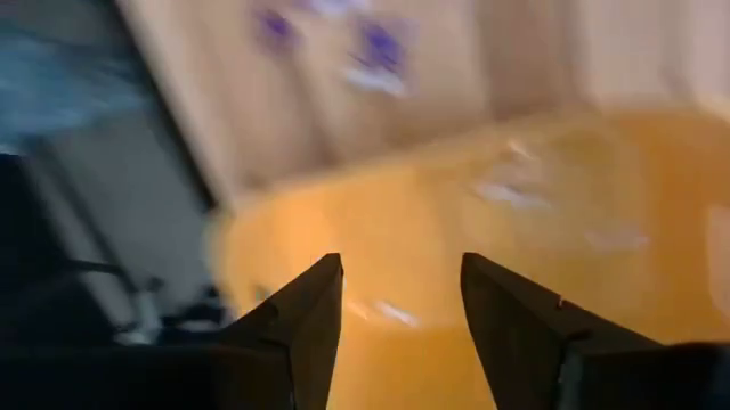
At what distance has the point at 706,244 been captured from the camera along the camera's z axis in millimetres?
181

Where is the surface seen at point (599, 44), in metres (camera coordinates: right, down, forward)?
(0.100, -0.071, 0.161)

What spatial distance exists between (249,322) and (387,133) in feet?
0.509

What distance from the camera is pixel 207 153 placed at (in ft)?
0.796

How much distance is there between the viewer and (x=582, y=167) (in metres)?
0.181

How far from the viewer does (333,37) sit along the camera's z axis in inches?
7.52

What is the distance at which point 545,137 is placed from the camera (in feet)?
0.592

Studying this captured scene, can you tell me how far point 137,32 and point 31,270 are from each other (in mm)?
1566

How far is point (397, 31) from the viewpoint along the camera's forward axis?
0.596ft

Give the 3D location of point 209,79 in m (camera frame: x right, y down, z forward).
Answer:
(-0.098, -0.075, 0.220)

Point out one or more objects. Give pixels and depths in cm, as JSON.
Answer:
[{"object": "orange bin", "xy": [548, 171], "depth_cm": 18.6}]

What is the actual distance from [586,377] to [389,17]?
174 millimetres

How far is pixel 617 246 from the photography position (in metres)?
0.192

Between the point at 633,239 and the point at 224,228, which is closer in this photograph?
the point at 224,228

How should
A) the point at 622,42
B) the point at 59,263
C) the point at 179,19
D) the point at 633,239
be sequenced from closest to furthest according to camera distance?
the point at 622,42 < the point at 633,239 < the point at 179,19 < the point at 59,263

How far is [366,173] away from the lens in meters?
0.213

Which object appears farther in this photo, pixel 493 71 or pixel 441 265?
pixel 441 265

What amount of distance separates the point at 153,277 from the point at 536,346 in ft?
5.346
